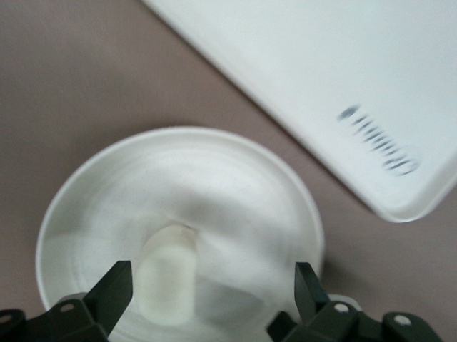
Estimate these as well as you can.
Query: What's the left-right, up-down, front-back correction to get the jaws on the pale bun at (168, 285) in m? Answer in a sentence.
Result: Your fingertips get to the pale bun at (168, 285) if you move the hand 0.029m to the left, 0.008m down and 0.007m forward.
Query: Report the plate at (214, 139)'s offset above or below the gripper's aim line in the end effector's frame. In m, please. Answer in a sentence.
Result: Seen from the wrist camera, the plate at (214, 139) sits off the gripper axis vertically, at 0.083m up.
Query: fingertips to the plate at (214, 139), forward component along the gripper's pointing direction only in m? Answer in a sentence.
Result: Looking down the gripper's axis, the fingertips are behind the plate at (214, 139) by 0.030m.
